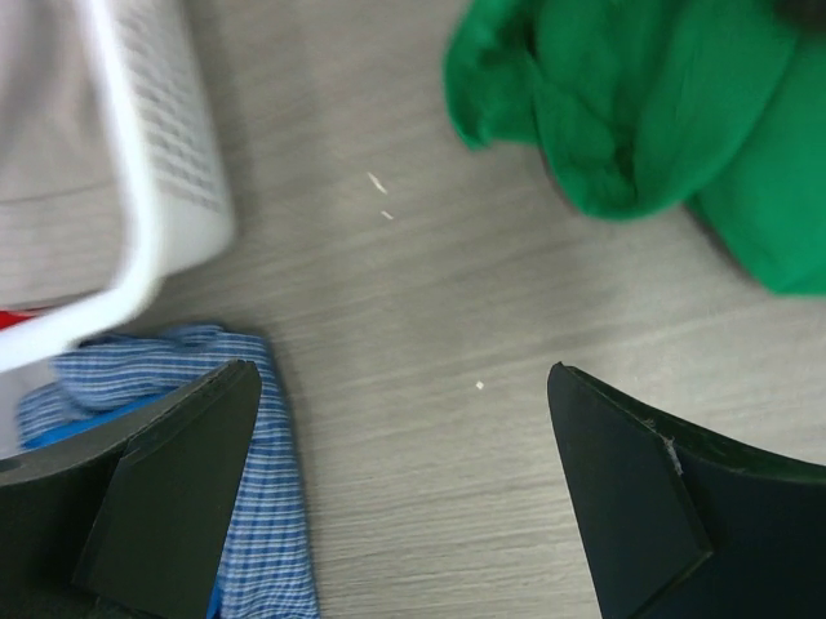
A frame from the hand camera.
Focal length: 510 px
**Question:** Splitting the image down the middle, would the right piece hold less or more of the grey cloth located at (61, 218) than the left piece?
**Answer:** Less.

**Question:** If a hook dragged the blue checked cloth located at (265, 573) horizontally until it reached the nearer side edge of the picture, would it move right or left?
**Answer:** Left.

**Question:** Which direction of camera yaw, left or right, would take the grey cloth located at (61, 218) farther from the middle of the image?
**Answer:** Right.

